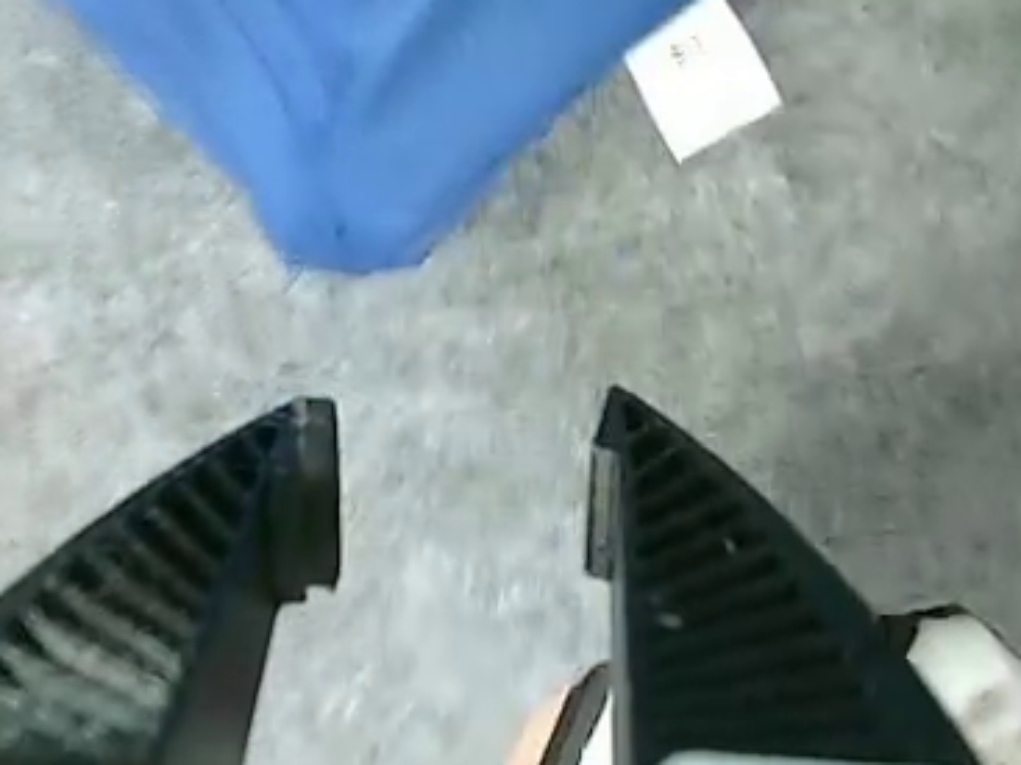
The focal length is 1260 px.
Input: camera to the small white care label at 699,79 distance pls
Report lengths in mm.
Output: roughly 182 millimeters
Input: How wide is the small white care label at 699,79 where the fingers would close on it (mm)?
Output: roughly 17 millimeters
